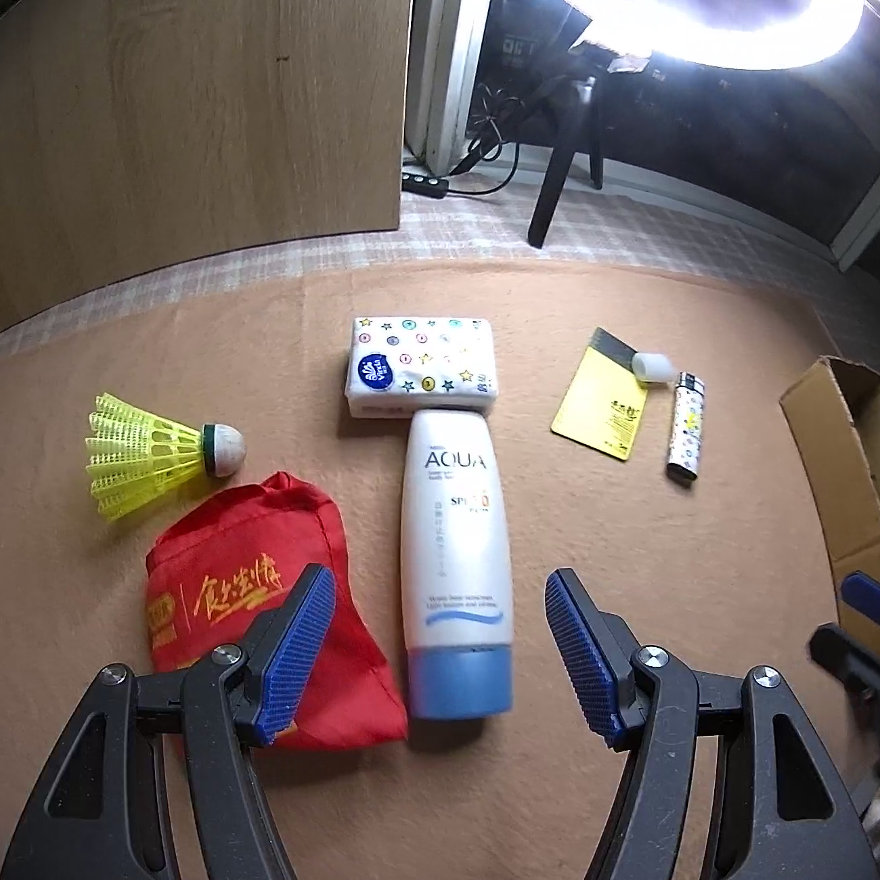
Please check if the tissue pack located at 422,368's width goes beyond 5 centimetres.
yes
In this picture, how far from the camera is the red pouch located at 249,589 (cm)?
Somewhere near 15.2 centimetres.
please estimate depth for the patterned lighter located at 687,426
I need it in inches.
About 10.2 inches.
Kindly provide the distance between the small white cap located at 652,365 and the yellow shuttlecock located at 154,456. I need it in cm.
The distance is about 33.3 centimetres.
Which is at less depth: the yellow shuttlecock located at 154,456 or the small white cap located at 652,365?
That would be the yellow shuttlecock.
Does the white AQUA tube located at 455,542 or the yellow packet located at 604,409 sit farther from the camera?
I'd go with the yellow packet.
